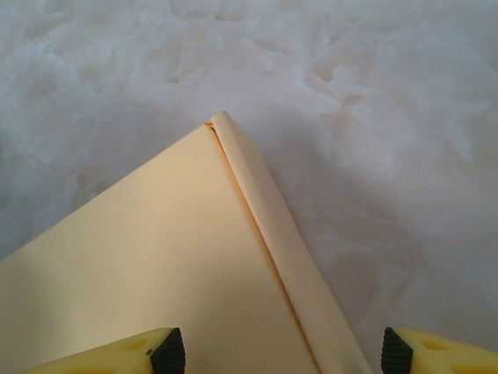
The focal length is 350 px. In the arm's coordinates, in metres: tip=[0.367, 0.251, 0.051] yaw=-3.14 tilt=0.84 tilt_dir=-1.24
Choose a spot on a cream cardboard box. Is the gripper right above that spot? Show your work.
Cream cardboard box: at (190, 245)
Spot straight below the gripper: (284, 345)
Gap right in the picture ≈ -0.029 m
Gap up in the picture ≈ 0.029 m
Picture right, in the arm's axes = (cos(yaw), sin(yaw)) = (cos(-3.14), sin(-3.14)) = (-1.000, -0.002)
Picture up, in the arm's axes = (-sin(yaw), cos(yaw)) = (0.002, -1.000)
Move = gap right × picture right + gap up × picture up = -0.029 × (-1.000, -0.002) + 0.029 × (0.002, -1.000) = (0.029, -0.029) m
New position = tip + move = (0.367, 0.251) + (0.029, -0.029) = (0.396, 0.222) m
Length of the move = √(0.029² + (-0.029)²) = 0.041 m
Lined up (within 0.02 m)? 0.041 ≥ 0.02, so no
